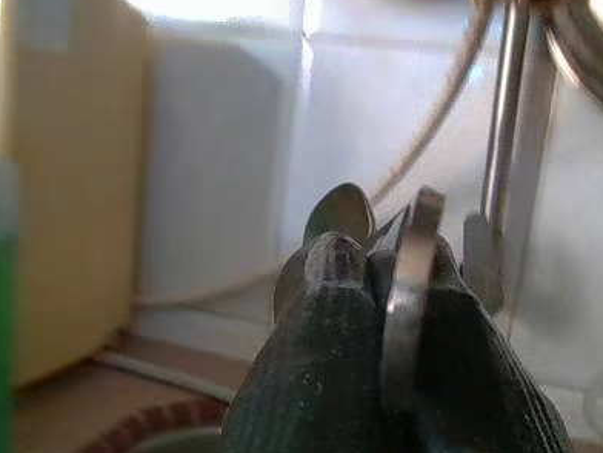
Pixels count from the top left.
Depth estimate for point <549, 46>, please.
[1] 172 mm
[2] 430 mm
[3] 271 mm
[2] 430 mm
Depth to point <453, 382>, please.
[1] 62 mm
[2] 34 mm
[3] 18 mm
[1] 62 mm
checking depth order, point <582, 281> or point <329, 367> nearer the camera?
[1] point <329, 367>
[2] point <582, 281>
[1] point <329, 367>
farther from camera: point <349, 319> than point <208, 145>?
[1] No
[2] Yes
[1] No
